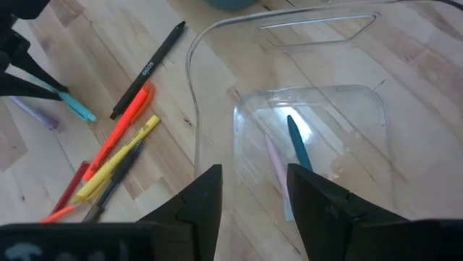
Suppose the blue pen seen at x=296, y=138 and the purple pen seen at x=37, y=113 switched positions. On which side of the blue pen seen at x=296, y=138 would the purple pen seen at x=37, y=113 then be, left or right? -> right
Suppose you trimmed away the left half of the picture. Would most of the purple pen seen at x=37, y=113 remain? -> no
